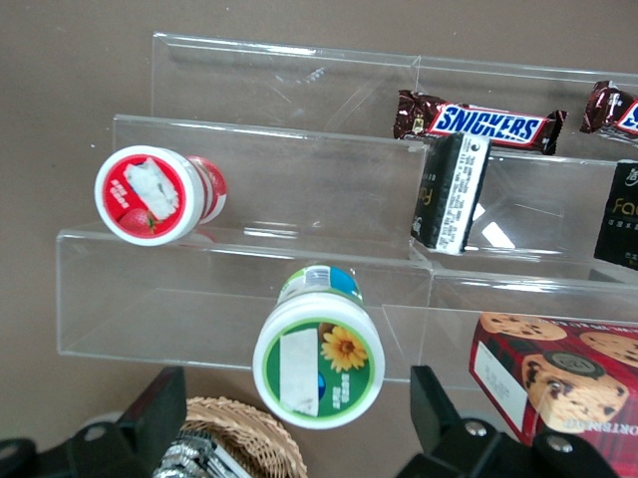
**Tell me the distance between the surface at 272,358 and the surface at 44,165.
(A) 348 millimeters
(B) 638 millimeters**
A

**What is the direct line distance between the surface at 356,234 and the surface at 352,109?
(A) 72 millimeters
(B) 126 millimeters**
B

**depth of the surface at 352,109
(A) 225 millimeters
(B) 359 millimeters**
B

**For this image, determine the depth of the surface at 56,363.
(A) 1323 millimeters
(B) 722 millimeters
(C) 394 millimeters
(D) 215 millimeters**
C

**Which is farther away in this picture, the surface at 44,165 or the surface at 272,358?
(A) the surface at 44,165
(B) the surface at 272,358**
A

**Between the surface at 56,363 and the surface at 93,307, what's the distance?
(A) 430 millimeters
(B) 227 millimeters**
B

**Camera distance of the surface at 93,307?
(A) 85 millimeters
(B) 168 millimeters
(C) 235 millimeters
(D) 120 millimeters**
C

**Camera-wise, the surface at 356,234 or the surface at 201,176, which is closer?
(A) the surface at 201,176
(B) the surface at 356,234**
A

